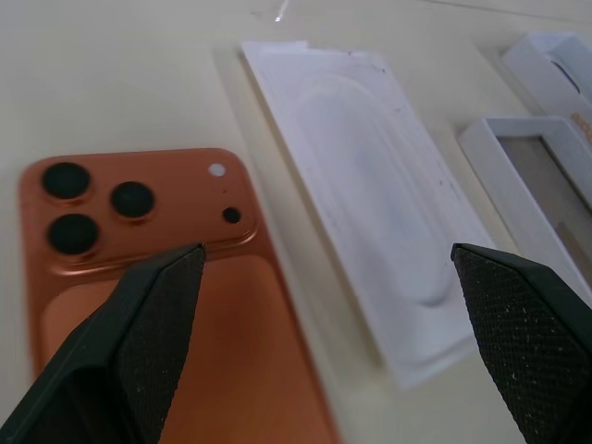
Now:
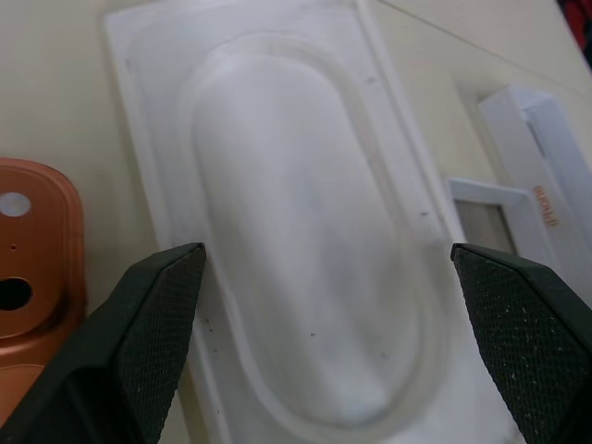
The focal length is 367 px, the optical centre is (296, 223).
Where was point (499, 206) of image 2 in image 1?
[540, 137]
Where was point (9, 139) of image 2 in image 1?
[191, 141]
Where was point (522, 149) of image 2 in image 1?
[551, 85]
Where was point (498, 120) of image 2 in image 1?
[523, 67]
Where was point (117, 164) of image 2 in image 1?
[254, 145]
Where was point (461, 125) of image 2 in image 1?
[489, 78]
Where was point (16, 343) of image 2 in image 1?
[239, 243]
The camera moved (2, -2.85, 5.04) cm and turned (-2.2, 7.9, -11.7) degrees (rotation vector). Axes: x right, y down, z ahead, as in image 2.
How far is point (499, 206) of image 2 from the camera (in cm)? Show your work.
Same point in image 1: (540, 137)
Lens distortion: small
Corrected for the turn = (540, 137) rotated by (2.2, -7.9, 11.7) degrees = (487, 172)
Parallax in y = 172 − 206 = -34 px
Pixels from centre = 172 − 223 = -51 px
Depth = (focal length × move down − pixels from centre × move ahead) / parallax = (367 × (-2.85) − (-51) × 5.04) / (-34) = (-1045.95 − (-257.04)) / (-34) = -788.91 / (-34) = 23.2 cm
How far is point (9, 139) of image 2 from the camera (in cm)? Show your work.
Same point in image 1: (191, 141)
Lens distortion: too large to triangulate
Depth ≈ 9.6 cm
